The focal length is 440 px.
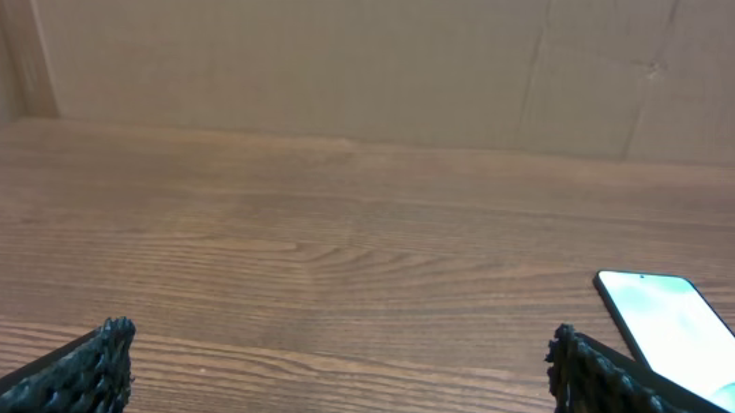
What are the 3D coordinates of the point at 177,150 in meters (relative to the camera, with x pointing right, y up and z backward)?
(-0.250, 0.073, -0.568)

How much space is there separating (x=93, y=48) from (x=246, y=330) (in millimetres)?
508

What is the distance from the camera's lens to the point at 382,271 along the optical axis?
383 millimetres

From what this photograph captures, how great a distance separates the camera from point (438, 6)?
0.536m

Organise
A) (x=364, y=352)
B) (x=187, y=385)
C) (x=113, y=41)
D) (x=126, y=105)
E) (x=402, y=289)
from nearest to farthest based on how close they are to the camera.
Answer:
(x=187, y=385) → (x=364, y=352) → (x=402, y=289) → (x=113, y=41) → (x=126, y=105)

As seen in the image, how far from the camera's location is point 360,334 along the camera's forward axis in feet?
1.056

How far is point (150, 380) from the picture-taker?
0.278 metres

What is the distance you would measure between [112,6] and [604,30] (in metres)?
0.627

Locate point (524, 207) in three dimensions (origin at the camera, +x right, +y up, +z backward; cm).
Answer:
(16.8, -0.1, -48.6)

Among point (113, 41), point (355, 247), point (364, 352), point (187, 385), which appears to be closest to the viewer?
point (187, 385)

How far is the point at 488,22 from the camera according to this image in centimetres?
54.2

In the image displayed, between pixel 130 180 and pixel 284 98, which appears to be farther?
pixel 284 98

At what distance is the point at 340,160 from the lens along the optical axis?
56.6 cm

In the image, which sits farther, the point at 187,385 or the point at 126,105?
the point at 126,105

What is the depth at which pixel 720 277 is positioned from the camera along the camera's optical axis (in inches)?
15.72

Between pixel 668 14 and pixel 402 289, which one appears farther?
pixel 668 14

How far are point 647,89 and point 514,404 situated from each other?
0.474m

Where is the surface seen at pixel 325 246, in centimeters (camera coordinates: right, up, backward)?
(-4.0, -3.6, -41.0)

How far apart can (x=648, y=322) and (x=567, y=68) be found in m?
0.347

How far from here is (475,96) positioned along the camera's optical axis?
588 mm

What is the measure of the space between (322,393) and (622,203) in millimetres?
404

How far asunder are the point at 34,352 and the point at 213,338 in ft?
0.389

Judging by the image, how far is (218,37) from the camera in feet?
1.878
